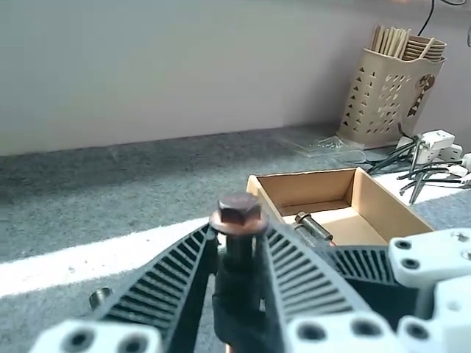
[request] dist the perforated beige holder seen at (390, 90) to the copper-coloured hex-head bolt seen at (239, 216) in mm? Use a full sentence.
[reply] In the real scene, the perforated beige holder seen at (390, 90) and the copper-coloured hex-head bolt seen at (239, 216) are separated by 527 millimetres, point to point.
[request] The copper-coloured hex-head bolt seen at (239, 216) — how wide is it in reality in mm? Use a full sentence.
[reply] The width of the copper-coloured hex-head bolt seen at (239, 216) is 17 millimetres.
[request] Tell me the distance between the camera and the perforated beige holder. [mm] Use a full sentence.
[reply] From the viewpoint of this photo, the perforated beige holder is 545 millimetres away.
